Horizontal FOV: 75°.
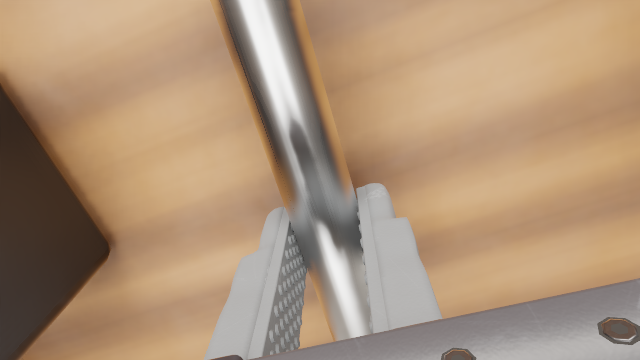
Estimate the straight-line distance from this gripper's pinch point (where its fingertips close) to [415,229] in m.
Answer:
0.048

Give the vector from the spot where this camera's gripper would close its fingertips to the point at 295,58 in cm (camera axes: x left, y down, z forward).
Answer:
(1.1, -4.8, -4.3)

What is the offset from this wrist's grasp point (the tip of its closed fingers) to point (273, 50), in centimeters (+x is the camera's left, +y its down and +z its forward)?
(1.7, -4.9, -4.5)

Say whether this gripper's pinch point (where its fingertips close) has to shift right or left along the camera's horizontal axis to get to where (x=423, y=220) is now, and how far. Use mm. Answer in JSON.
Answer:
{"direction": "right", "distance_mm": 41}

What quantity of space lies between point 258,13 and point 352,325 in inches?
4.13

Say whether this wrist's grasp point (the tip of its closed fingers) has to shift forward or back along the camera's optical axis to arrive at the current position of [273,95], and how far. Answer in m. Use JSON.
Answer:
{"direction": "back", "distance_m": 0.041}

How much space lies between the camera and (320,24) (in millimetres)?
151

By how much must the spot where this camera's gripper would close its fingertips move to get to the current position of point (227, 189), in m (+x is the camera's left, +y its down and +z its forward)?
(0.044, -0.010, 0.023)

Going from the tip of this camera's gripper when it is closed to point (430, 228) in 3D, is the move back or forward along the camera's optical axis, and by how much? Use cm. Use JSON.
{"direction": "forward", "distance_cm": 2.8}

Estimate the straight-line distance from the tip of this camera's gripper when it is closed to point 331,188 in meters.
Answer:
0.031

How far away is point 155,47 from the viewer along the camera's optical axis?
6.15 inches

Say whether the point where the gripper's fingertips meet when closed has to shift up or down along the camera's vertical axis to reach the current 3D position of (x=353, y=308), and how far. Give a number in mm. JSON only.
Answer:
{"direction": "down", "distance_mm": 30}

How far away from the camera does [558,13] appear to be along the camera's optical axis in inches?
5.81

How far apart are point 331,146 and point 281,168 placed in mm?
16

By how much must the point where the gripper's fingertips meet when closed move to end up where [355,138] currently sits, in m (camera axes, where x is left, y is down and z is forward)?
(-0.010, -0.031, 0.013)

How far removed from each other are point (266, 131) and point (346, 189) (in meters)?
0.031

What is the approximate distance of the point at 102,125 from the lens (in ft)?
0.554

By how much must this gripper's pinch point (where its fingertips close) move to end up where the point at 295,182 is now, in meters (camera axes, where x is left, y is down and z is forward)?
(0.012, -0.014, -0.030)

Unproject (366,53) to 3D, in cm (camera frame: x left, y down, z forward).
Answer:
(-1.7, -4.7, 15.5)

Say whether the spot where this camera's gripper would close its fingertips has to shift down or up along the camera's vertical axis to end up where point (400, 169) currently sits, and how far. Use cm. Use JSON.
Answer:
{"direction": "up", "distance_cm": 1.9}
